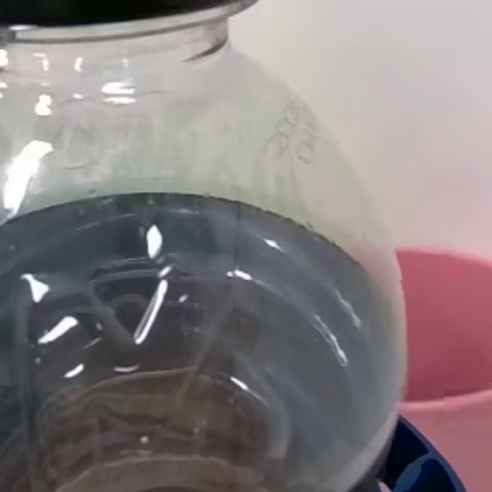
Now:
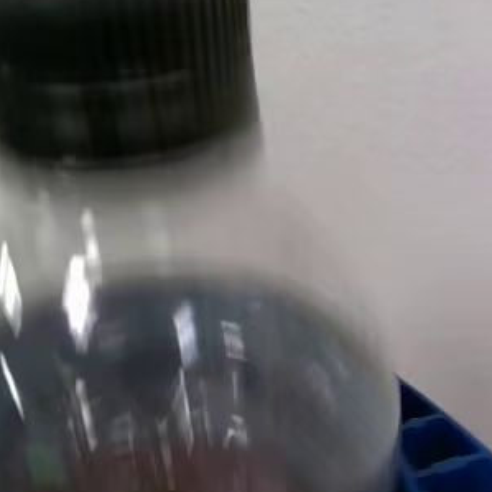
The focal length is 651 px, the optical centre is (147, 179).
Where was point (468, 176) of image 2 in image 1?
out of view
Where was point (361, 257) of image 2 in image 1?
[439, 99]
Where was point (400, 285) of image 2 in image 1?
[459, 113]
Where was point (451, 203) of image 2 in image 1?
[484, 66]
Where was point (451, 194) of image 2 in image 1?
[484, 62]
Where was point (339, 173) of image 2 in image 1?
[430, 54]
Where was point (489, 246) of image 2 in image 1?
out of view
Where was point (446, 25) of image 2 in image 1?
out of view
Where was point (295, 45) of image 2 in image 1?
out of view
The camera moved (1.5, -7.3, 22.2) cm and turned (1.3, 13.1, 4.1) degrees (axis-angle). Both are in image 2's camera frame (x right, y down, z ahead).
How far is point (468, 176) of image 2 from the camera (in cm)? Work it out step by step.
Same point in image 1: out of view, so can't triangulate
Depth by eye ≈ 17.6 cm
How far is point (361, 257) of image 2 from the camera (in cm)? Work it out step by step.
Same point in image 1: (439, 99)
Lens distortion: small
Corrected for the turn = (439, 99) rotated by (-1.3, -13.1, -4.1) degrees = (268, 105)
Parallax in y = 105 - 257 = -152 px
Pixels from centre = 105 - 179 = -74 px
Depth = (focal length × move down - pixels from centre × move ahead) / parallax = (651 × (-7.3) - (-74) × 22.2) / (-152) = (-4752.3 - (-1642.8)) / (-152) = -3109.5 / (-152) = 20.5 cm
